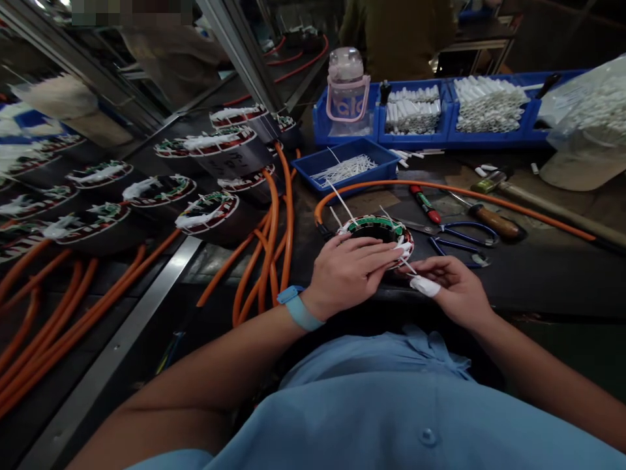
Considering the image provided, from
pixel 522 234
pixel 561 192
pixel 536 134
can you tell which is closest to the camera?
pixel 522 234

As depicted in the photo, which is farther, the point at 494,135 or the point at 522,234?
the point at 494,135

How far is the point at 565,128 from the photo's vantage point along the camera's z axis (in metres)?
0.258

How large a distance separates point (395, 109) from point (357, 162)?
7.56 inches

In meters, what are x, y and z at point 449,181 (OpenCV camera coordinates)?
(0.294, -0.154, 0.389)

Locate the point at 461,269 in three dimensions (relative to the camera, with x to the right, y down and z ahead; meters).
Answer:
(0.168, 0.053, 0.202)

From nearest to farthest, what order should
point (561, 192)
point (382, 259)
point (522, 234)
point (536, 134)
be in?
point (382, 259)
point (522, 234)
point (561, 192)
point (536, 134)

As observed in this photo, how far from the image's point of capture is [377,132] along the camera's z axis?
453mm

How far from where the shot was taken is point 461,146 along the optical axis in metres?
0.412

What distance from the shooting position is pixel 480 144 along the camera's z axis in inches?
15.34

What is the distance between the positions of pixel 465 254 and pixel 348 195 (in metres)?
0.288

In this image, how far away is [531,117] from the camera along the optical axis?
325 millimetres

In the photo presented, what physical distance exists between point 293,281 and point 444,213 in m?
0.327

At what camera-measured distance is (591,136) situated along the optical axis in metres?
0.227

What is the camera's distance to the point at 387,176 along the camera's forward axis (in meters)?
0.414

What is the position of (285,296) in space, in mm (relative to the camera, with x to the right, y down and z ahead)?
(-30, 96, 256)

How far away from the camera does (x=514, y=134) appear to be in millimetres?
350

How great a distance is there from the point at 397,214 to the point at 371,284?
222 millimetres

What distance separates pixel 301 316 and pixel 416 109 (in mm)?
605

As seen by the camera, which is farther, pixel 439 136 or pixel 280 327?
pixel 439 136

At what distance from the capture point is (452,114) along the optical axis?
38.0 cm

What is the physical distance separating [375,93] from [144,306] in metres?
0.734
